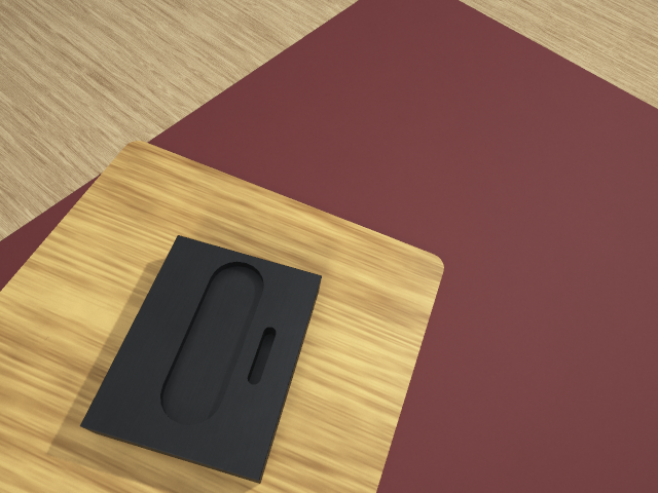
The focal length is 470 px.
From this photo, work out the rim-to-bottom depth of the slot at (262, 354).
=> ~1.6 cm
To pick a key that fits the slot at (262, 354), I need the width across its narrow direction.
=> ~0.9 cm
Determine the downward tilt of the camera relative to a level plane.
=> ~60°
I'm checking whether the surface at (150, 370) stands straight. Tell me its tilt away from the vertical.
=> ~90°
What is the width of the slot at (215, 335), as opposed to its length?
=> ~4.3 cm
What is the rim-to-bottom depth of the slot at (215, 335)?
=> ~0.8 cm
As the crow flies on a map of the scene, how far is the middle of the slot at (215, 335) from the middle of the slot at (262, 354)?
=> ~3.7 cm
